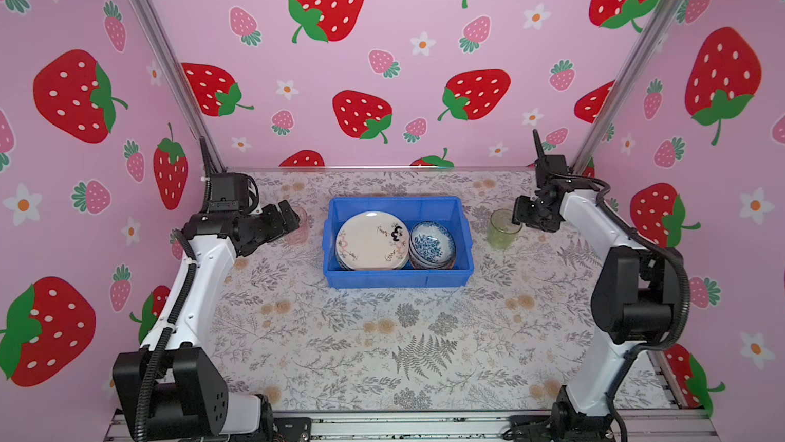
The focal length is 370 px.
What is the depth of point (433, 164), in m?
1.27
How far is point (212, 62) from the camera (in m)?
0.97
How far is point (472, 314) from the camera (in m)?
0.93
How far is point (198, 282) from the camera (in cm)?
49.1
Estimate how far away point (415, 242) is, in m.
0.94
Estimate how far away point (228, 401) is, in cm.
48.9
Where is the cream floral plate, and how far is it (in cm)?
(367, 241), 102.2 cm
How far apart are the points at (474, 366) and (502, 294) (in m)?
0.20
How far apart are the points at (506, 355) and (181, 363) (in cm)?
70.4
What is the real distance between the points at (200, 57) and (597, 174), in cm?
120.9
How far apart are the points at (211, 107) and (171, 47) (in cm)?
18.8
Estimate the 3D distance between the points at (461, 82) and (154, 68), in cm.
79.3
